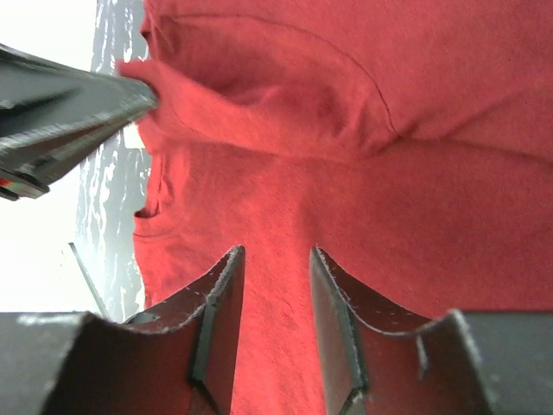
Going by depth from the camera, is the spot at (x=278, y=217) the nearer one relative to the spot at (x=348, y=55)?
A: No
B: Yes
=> A
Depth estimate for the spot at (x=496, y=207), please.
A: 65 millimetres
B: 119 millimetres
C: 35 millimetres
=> B
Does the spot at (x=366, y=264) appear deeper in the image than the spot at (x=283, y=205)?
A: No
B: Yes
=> A
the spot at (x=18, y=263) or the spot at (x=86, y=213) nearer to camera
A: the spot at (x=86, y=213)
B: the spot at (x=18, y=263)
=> A
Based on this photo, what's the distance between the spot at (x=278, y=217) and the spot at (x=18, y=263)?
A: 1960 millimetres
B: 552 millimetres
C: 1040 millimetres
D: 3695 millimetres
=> B
